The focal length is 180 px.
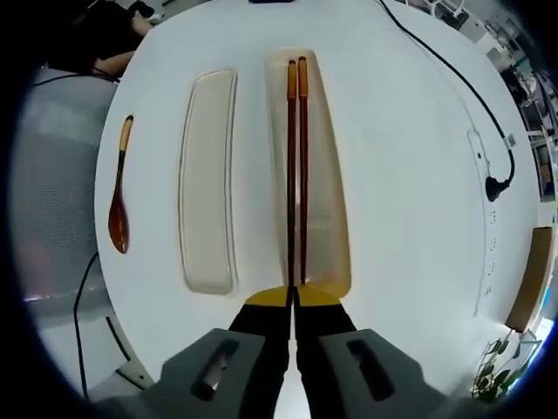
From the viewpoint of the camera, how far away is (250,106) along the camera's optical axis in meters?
0.162

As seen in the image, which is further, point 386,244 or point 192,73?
point 192,73

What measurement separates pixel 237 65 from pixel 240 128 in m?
0.097

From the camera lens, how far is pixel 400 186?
153 millimetres

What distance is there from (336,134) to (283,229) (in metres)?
0.098

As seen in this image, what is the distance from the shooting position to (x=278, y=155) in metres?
0.155

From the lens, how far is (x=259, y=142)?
159 mm

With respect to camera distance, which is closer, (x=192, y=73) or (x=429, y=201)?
(x=429, y=201)

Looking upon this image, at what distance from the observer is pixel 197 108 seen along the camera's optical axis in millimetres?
165

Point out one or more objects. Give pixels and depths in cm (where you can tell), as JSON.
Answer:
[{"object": "pale case lid", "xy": [207, 175], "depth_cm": 15.8}, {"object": "wooden cutlery case", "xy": [331, 218], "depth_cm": 14.3}, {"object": "plug", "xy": [495, 188]}, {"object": "red wooden spoon", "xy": [119, 209]}]

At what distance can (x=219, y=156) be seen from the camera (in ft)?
0.522

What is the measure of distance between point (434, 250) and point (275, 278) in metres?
0.169

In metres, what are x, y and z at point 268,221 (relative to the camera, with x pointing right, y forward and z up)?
(-0.017, 0.154, -0.015)

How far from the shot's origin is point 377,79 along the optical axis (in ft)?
0.534

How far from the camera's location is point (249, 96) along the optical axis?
0.536 ft

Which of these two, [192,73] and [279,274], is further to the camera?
[192,73]

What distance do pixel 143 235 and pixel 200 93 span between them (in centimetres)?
17.3

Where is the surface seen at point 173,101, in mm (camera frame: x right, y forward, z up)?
(-140, 168, 125)
